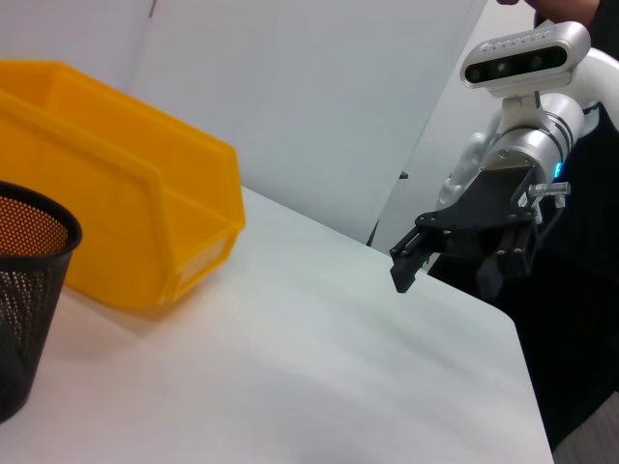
greater camera distance (the white table seen at [309, 378], the spot at pixel [120, 24]): the spot at pixel [120, 24]
camera-to-spot at pixel [107, 98] distance: 521 mm
real distance the white table seen at [309, 378] to the yellow bin seen at [126, 193]: 197 mm
